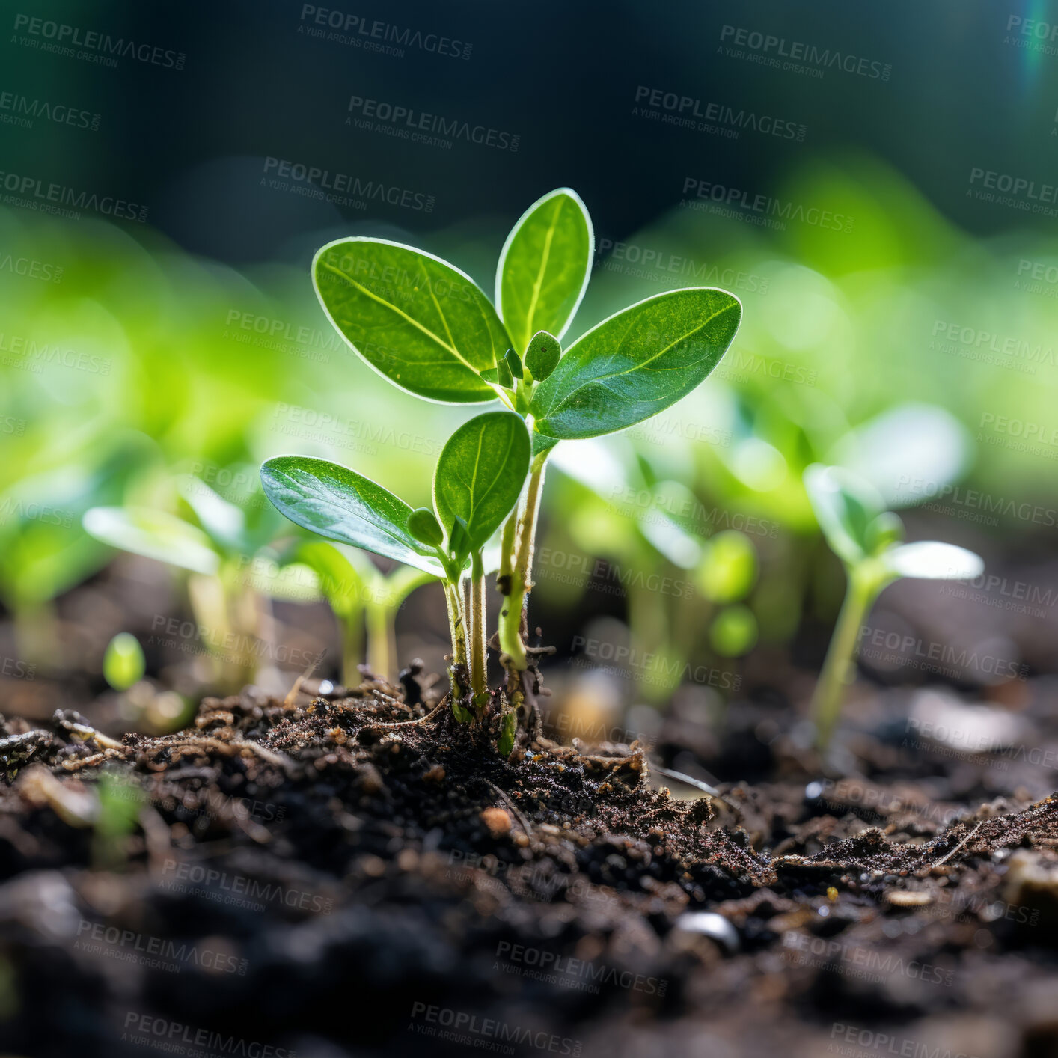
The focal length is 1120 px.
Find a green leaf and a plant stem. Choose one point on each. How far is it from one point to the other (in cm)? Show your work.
Green leaf: at (636, 363), depth: about 12.8 cm
Plant stem: at (521, 570), depth: about 13.6 cm
Difference across the image: about 2.7 cm
Depth difference = 13.6 - 12.8 = 0.8 cm
Total distance = sqrt(difference across the image^2 + depth difference^2) = sqrt(2.7^2 + 0.8^2) = 2.8 cm
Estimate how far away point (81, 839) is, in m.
0.115
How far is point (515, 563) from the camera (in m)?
0.137
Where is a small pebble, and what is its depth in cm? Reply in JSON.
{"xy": [711, 928], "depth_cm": 11.5}
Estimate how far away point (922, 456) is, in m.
0.203
